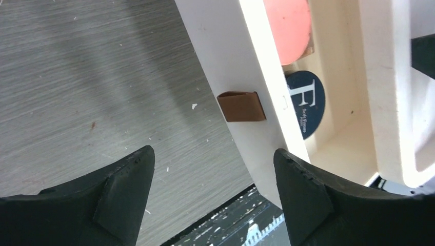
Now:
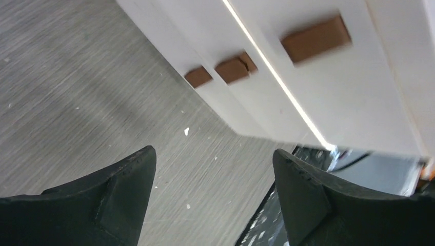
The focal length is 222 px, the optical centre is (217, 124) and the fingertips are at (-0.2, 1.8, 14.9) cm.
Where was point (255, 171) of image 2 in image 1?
[234, 170]
